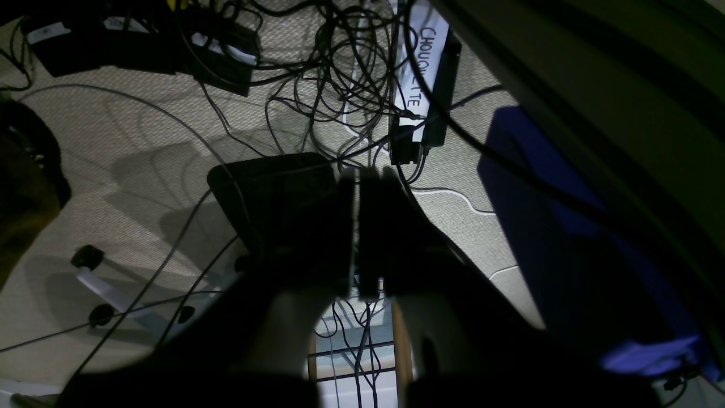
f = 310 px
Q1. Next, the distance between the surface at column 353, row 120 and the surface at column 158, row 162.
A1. 400 millimetres

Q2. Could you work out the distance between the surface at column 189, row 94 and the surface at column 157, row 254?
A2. 466 millimetres

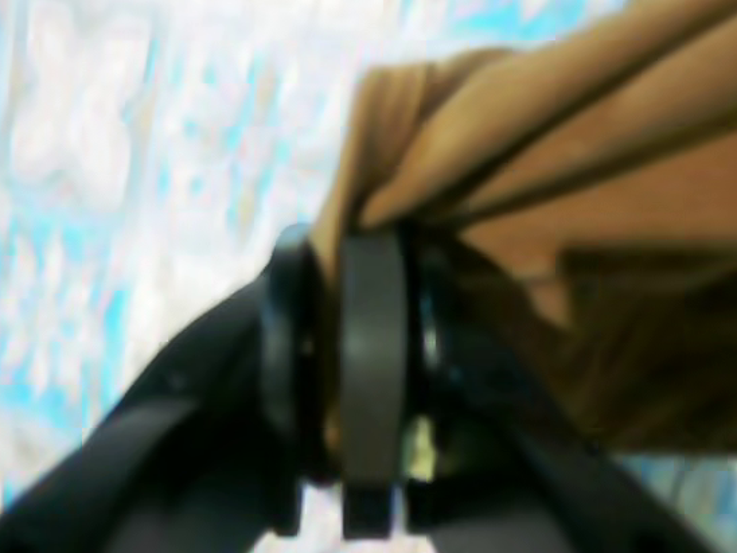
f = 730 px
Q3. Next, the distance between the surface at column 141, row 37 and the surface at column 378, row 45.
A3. 107 millimetres

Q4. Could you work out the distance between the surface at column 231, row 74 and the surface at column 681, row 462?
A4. 205 millimetres

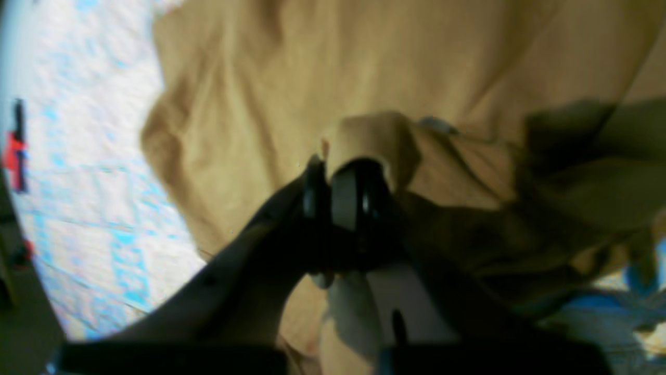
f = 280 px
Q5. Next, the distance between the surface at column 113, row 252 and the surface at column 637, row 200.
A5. 489 millimetres

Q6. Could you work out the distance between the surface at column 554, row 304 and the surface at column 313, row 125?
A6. 152 millimetres

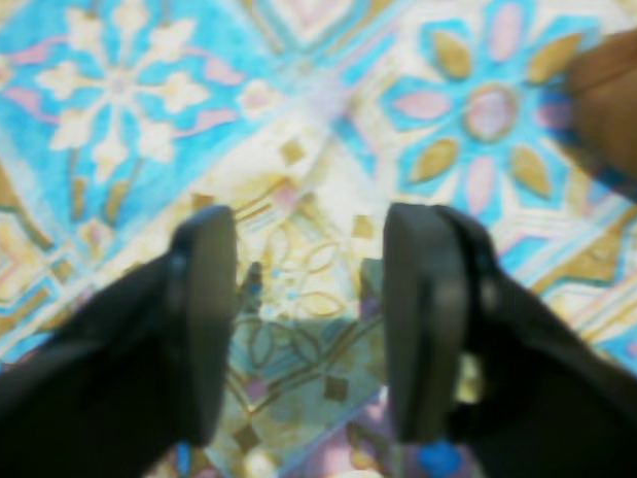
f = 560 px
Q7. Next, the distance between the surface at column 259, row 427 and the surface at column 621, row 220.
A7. 129 millimetres

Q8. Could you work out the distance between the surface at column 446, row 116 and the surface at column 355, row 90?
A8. 30 millimetres

